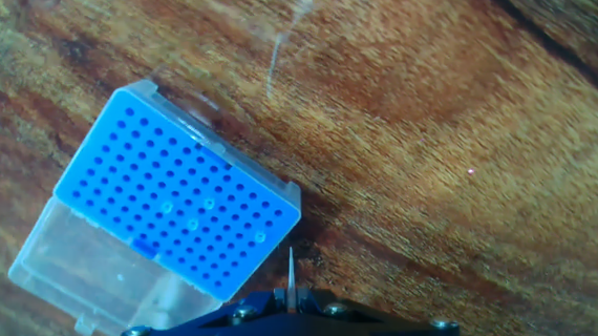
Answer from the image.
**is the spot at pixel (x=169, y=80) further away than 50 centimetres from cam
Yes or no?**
No

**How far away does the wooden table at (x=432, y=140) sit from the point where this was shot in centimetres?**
Around 28.8 centimetres.

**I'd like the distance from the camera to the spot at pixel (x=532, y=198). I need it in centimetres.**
Its depth is about 29.8 centimetres.

